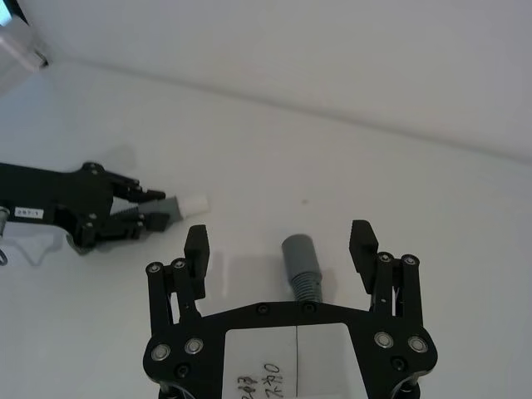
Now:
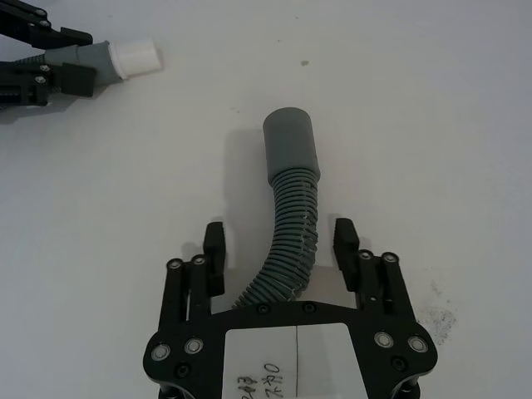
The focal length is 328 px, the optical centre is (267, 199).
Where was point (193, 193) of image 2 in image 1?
[235, 291]
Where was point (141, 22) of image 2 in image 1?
[193, 183]
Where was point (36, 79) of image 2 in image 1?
[138, 224]
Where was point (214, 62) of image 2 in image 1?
[242, 207]
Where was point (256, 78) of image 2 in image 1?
[270, 217]
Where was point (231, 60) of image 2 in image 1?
[253, 206]
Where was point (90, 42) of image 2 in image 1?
[164, 197]
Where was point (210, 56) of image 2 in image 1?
[239, 204]
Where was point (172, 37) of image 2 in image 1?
[214, 192]
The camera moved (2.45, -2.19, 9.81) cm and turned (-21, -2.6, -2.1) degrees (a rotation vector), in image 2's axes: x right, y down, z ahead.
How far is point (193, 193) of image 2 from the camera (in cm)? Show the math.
Match in image 1: (235, 291)
Lens distortion: small
With the camera's turn undone = (235, 291) rotated by (21, 2.6, 2.1) degrees = (250, 167)
Shift in x = 250 - 193 = 57 px
Pixels from centre = 250 - 267 = -17 px
Depth = (focal length · move right - pixels from centre · move ahead) / shift = (328 · 2.45 - (-17) · 9.81) / 57 = (803.6 - (-166.77)) / 57 = 970.37 / 57 = 17.0 cm
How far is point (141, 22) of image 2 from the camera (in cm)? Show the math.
Match in image 1: (193, 183)
Lens distortion: small
With the camera's turn undone = (193, 183) rotated by (21, 2.6, 2.1) degrees = (206, 52)
Shift in x = 206 - 141 = 65 px
Pixels from centre = 206 - 267 = -61 px
Depth = (focal length · move right - pixels from centre · move ahead) / shift = (328 · 2.45 - (-61) · 9.81) / 65 = (803.6 - (-598.41)) / 65 = 1402.01 / 65 = 21.6 cm
